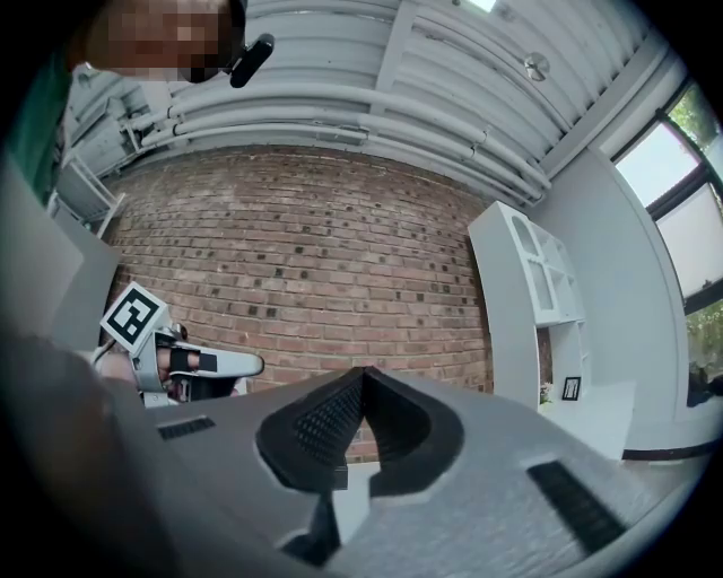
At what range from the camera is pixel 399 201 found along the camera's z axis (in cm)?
97.9

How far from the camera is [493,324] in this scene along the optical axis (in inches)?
28.16

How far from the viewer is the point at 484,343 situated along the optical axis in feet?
2.530

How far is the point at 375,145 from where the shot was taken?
110.1 centimetres

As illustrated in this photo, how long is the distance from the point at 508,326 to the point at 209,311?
4.332ft

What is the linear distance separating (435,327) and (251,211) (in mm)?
1102

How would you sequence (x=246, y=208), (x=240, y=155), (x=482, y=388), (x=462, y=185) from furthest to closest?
(x=462, y=185), (x=240, y=155), (x=246, y=208), (x=482, y=388)

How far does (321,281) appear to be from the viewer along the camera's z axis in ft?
2.354

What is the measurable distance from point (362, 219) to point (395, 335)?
2.003ft

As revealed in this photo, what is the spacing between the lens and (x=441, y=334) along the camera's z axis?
742mm

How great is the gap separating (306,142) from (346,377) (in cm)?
155.4

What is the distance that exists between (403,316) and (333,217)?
606mm

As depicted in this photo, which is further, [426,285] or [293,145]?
[293,145]

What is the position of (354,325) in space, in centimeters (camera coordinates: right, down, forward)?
(-3.7, 16.6, 68.3)

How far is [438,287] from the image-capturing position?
82.5 centimetres

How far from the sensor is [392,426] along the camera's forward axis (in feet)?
0.244

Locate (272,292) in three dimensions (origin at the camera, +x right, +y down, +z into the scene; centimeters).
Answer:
(-37.7, 3.3, 66.0)

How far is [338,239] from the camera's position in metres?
0.803

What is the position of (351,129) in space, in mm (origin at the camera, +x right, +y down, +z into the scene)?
(-79, -1090, 938)

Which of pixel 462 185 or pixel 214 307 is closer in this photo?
pixel 214 307

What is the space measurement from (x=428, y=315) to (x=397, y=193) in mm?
774

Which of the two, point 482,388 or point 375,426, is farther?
point 482,388

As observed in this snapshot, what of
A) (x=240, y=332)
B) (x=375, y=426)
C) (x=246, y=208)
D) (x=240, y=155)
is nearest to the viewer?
(x=375, y=426)
